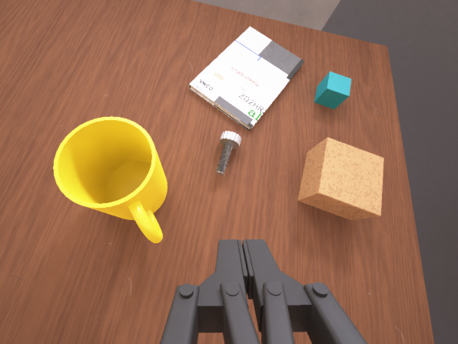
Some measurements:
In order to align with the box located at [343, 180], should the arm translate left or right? Right
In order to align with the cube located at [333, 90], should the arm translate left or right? Right
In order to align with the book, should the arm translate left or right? Right
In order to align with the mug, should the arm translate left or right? Left
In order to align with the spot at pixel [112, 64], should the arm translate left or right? Left
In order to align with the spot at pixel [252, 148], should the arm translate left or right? Right
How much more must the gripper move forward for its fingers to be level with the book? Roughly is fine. 29 centimeters
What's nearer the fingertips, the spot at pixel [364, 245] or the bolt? The bolt
